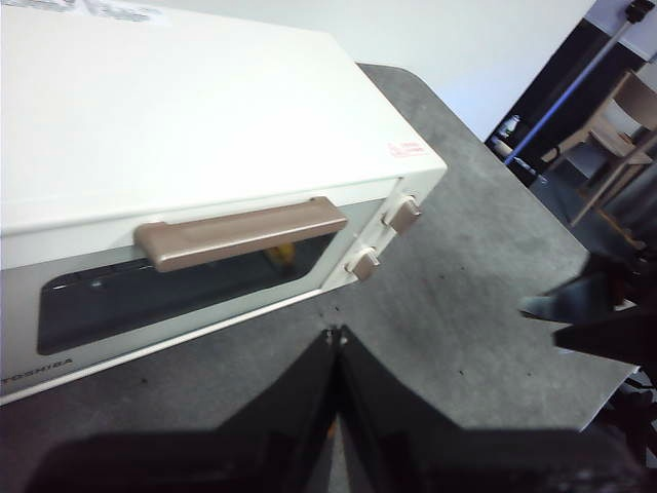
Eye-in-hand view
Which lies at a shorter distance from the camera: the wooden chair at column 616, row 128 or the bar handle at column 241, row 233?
the bar handle
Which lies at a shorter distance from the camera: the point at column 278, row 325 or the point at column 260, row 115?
the point at column 260, row 115
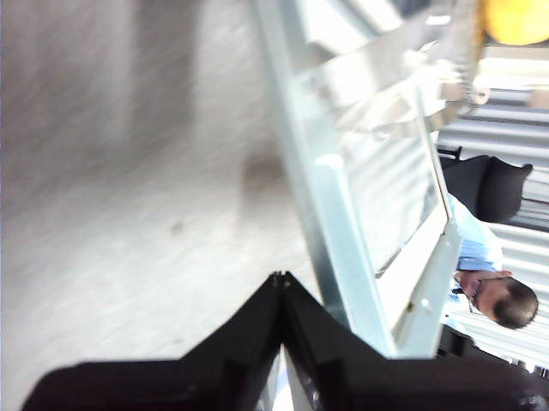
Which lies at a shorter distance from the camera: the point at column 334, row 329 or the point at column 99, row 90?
the point at column 334, row 329
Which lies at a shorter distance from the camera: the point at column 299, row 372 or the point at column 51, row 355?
the point at column 299, row 372
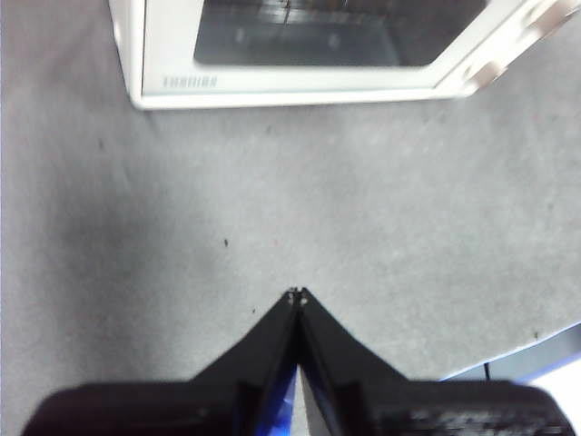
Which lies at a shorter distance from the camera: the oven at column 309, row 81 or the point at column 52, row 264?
the point at column 52, row 264
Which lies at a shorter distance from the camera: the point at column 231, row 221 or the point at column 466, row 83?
the point at column 231, row 221
